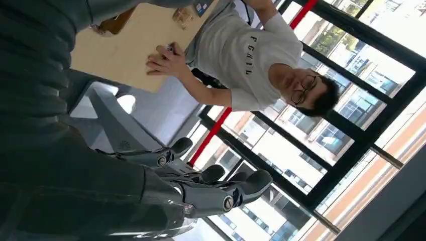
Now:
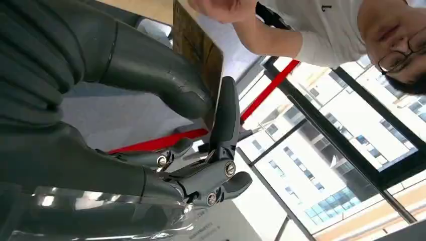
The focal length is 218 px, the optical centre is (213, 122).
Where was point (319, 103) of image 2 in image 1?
[250, 144]
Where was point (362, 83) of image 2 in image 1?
[279, 124]
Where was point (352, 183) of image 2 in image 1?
[290, 215]
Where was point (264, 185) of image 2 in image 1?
[215, 231]
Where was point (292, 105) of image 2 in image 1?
[228, 149]
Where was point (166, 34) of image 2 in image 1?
[113, 94]
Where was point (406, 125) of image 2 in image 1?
[316, 154]
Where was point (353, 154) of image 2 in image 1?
[285, 185]
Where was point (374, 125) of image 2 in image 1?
[296, 159]
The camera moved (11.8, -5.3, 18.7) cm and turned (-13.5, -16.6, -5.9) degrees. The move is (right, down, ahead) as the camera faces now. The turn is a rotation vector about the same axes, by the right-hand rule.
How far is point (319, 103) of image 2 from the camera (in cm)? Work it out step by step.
Match in image 1: (250, 144)
Lens distortion: small
With the camera's turn undone = (250, 144) rotated by (13.5, 16.6, 5.9) degrees = (321, 99)
Disparity in y = 99 - 103 = -4 px, too small to triangulate
Estimated depth ~ 316.7 cm
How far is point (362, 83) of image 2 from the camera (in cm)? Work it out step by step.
Match in image 1: (279, 124)
Lens distortion: small
With the camera's turn undone = (279, 124) rotated by (13.5, 16.6, 5.9) degrees = (362, 80)
Disparity in y = 80 - 83 = -3 px, too small to triangulate
Estimated depth ~ 281.8 cm
